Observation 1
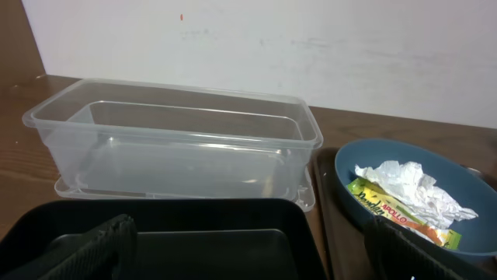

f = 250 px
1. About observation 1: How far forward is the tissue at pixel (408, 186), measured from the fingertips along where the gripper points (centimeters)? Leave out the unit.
20.6
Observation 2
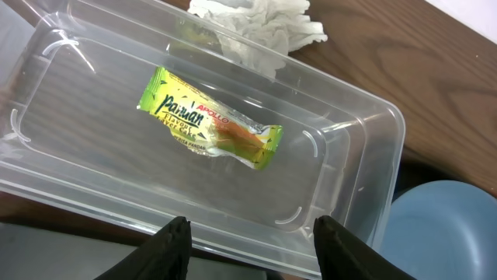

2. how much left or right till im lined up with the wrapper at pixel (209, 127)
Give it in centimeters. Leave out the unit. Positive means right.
-3.7
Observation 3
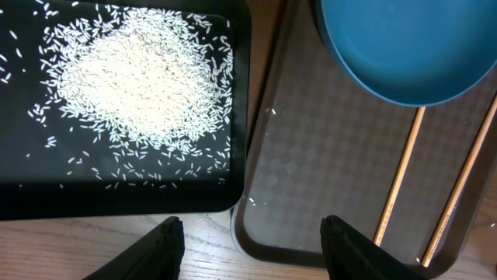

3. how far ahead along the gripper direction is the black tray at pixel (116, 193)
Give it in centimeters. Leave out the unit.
12.0
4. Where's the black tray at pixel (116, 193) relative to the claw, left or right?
left
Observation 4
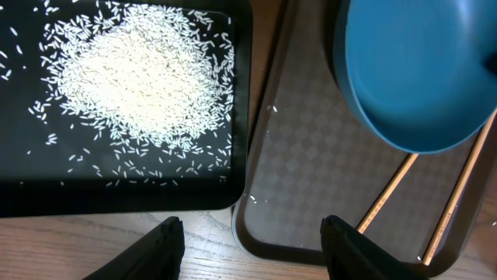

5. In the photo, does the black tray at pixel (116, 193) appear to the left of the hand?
Yes
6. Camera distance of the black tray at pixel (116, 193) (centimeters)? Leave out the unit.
23.5
